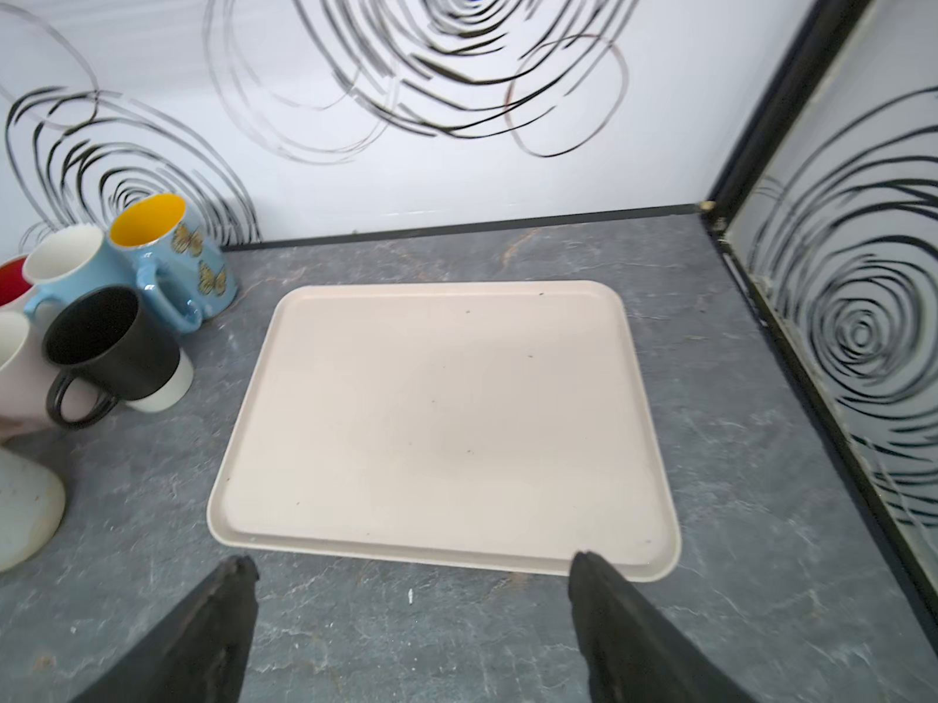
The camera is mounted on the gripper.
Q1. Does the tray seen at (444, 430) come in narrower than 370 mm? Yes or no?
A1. yes

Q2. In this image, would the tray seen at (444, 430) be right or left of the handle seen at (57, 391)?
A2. right

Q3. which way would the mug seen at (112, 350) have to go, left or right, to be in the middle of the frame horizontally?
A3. right

